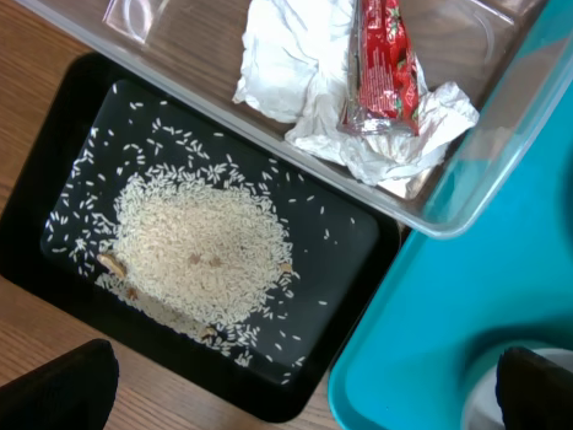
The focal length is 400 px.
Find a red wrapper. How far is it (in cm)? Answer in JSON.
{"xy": [383, 101], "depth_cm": 25.7}
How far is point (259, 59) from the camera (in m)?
0.293
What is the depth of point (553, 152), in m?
0.308
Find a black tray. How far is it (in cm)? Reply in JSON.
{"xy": [274, 399], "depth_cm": 33.1}
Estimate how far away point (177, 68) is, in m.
0.309
